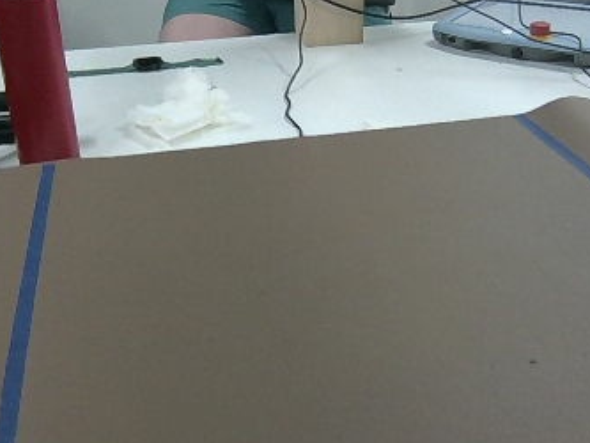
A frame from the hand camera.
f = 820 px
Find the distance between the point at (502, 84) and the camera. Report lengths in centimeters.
110.8 cm

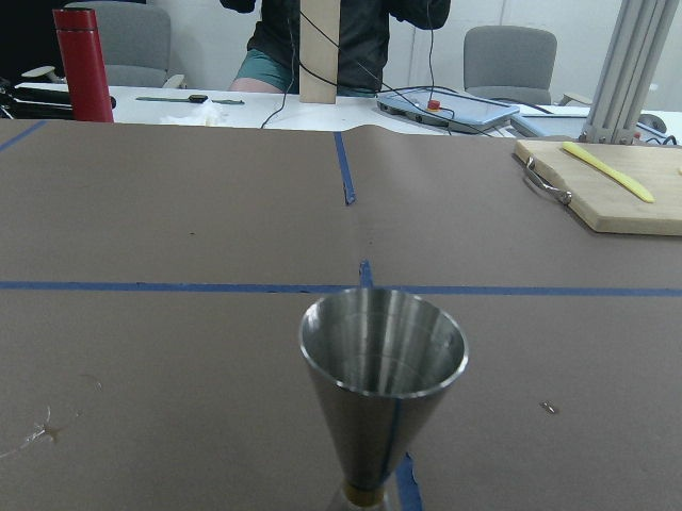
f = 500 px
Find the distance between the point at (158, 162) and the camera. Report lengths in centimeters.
57.5 cm

